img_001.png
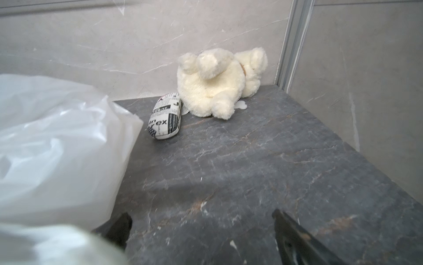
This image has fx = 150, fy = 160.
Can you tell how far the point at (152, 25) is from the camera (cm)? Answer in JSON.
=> {"estimate_cm": 38.5}
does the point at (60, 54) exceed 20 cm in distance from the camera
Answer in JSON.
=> {"estimate": true}
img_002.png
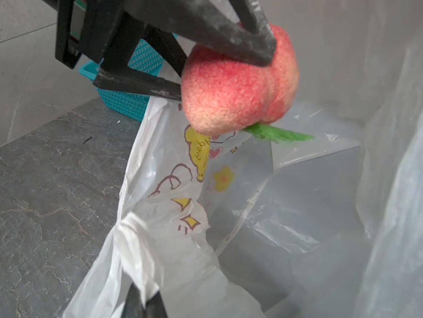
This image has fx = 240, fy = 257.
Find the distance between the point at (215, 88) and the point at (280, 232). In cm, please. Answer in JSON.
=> {"estimate_cm": 28.4}
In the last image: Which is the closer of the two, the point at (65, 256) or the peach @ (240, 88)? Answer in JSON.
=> {"estimate": "peach @ (240, 88)"}
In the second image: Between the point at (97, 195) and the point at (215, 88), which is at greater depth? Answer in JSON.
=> {"estimate": "point at (97, 195)"}
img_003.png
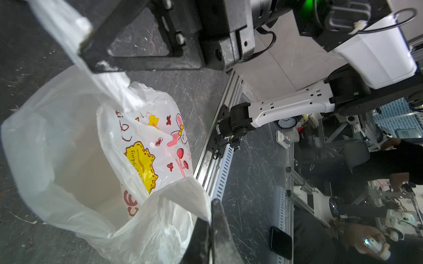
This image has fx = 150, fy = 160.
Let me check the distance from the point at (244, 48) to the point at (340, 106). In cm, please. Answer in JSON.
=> {"estimate_cm": 34.0}
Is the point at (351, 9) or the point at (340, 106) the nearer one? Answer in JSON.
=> {"estimate": "point at (351, 9)"}
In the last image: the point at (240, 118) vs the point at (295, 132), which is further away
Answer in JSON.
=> {"estimate": "point at (295, 132)"}
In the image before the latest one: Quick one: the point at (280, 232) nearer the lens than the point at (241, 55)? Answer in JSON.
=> {"estimate": false}
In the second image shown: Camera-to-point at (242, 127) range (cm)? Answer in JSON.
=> {"estimate_cm": 14.1}
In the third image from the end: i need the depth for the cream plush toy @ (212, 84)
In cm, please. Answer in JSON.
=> {"estimate_cm": 31.1}
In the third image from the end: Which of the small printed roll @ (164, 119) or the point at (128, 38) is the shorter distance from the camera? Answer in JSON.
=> {"estimate": "small printed roll @ (164, 119)"}
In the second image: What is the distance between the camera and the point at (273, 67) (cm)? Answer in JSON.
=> {"estimate_cm": 13.7}
